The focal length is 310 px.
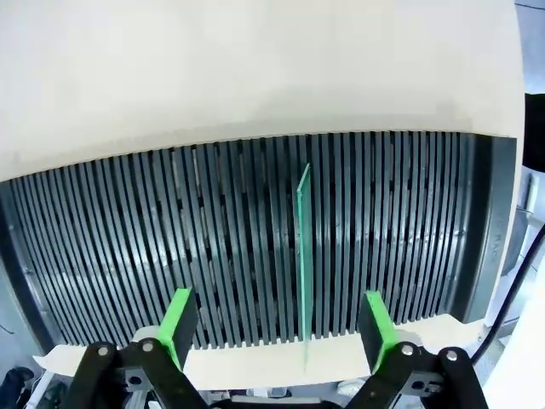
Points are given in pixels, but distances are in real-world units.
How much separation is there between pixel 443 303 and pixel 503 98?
215 mm

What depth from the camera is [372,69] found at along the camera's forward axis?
0.698 feet

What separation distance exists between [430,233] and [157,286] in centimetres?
23.5

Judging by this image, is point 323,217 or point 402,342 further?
point 323,217

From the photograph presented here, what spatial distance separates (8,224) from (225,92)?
227 mm

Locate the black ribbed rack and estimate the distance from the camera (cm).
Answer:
[128, 239], 22.3 cm

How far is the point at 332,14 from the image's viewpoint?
7.77 inches

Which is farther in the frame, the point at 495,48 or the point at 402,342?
the point at 495,48

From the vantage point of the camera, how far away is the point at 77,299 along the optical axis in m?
0.23

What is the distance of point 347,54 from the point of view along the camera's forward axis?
0.21m

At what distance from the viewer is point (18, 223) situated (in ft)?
0.67

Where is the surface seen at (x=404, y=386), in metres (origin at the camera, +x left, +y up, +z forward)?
(-0.043, -0.057, 0.082)

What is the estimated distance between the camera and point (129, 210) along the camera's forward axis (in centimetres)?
21.5

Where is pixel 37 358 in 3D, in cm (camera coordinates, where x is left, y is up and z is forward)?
(31.3, -19.3, 28.4)

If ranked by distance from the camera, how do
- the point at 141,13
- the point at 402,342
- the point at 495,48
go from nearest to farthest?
the point at 402,342
the point at 141,13
the point at 495,48

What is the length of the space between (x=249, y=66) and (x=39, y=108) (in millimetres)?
187

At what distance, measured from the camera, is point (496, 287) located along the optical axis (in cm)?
28.9

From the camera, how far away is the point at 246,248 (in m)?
0.23
